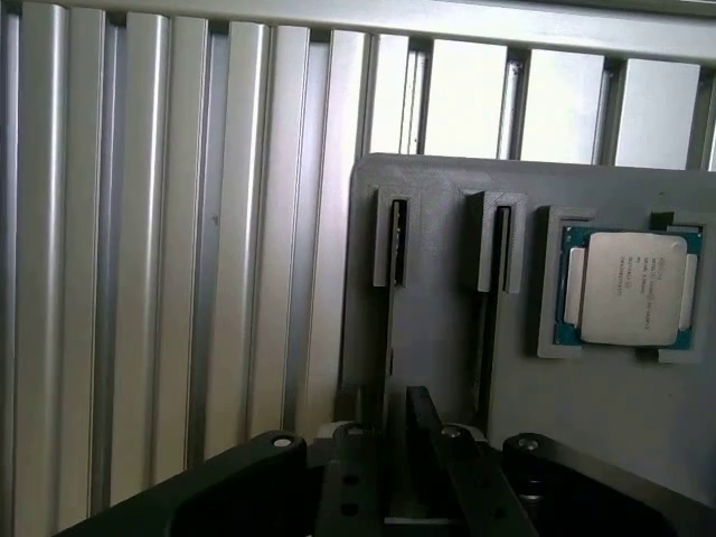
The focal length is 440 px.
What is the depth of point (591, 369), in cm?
17.9
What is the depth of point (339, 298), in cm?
18.3
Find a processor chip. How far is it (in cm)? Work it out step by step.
Pixel: (627, 289)
Edges: (630, 346), (638, 233)
Apparent size = sqrt((638 - 630)^2 + (346 - 233)^2) = 113 px
Real size: about 4.2 cm
Distance = focal length * real size / apparent size = 440 * 4.2 / 113 = 16.4 cm
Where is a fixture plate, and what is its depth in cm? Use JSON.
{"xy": [582, 425], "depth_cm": 18.1}
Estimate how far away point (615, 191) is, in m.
0.17
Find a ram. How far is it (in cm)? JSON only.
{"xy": [388, 337], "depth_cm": 15.8}
